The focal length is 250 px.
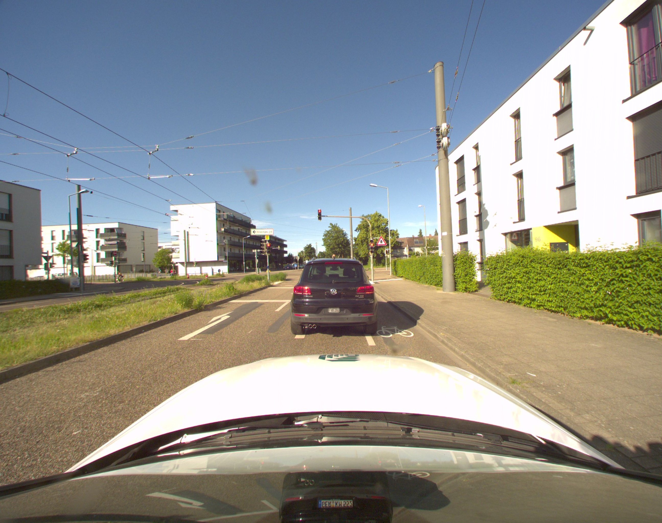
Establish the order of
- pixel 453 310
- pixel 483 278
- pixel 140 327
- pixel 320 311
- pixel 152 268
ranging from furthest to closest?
pixel 152 268, pixel 483 278, pixel 453 310, pixel 140 327, pixel 320 311

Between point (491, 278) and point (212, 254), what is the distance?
58.8 metres

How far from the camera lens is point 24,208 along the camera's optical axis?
20953 millimetres

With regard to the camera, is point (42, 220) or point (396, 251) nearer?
point (42, 220)

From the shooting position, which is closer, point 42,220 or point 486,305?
point 486,305

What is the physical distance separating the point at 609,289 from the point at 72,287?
32775mm

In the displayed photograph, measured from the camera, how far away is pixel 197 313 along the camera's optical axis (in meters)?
7.76

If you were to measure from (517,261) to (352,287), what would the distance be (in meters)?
5.42

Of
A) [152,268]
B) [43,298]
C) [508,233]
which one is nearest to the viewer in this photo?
[508,233]

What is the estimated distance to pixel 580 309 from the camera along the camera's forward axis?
217 inches

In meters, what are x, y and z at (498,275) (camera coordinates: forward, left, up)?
(7.91, -5.20, -0.50)

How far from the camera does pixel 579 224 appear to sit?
879 cm

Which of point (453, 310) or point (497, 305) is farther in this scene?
point (497, 305)

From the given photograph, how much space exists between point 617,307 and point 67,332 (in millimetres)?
11404

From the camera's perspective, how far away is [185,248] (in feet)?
186

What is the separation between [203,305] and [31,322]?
525 centimetres

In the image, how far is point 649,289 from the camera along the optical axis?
165 inches

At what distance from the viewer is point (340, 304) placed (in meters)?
4.74

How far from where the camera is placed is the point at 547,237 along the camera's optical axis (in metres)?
10.3

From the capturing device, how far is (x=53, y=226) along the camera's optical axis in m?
59.9

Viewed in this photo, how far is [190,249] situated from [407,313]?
6133 centimetres

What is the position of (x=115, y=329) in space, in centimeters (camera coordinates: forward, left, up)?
(546, 485, -152)

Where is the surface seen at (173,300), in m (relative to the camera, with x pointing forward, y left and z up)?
(9.44, 6.20, -1.52)
